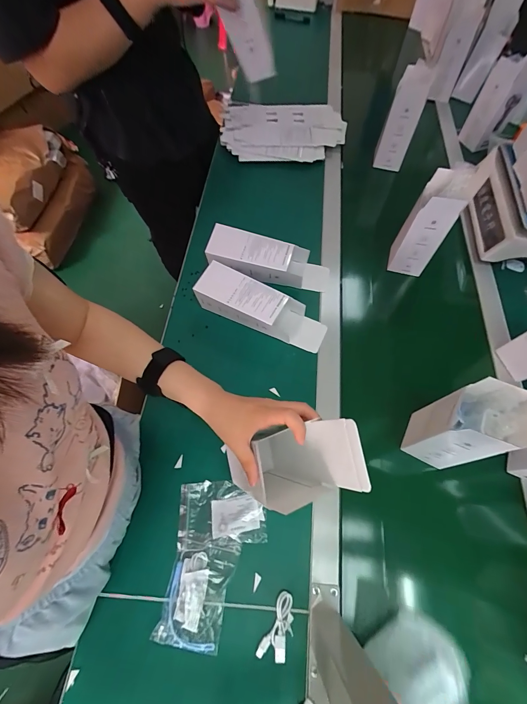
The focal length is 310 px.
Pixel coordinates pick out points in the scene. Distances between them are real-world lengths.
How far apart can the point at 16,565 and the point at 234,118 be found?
0.99m

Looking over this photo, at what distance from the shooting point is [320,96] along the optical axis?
0.87 meters

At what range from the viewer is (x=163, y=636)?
407 millimetres

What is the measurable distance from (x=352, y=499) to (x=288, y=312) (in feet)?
1.74

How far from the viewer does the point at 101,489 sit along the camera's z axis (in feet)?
1.17

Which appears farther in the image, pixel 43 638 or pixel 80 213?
pixel 80 213

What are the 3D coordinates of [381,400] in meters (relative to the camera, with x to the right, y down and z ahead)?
(0.440, 0.179, 1.108)

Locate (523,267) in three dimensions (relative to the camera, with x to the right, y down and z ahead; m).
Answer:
(0.595, -0.192, 0.664)

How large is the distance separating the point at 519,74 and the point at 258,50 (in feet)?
2.00

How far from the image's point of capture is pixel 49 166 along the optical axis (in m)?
1.52

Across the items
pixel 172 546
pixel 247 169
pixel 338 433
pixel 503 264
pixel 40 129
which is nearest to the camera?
pixel 338 433

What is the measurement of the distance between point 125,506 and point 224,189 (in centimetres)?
71.9

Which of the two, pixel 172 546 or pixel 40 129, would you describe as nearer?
pixel 172 546

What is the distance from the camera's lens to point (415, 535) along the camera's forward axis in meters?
0.71

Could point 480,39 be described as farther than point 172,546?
Yes

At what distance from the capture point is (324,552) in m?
0.44

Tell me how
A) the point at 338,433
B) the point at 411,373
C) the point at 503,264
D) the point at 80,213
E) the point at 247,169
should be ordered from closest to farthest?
1. the point at 338,433
2. the point at 503,264
3. the point at 247,169
4. the point at 411,373
5. the point at 80,213

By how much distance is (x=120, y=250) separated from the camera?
6.338 feet

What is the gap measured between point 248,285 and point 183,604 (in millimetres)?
486

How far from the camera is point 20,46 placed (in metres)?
0.55

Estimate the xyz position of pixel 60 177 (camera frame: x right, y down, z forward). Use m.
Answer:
(-0.980, -0.849, 1.595)

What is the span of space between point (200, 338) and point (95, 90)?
520 millimetres

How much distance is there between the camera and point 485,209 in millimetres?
671
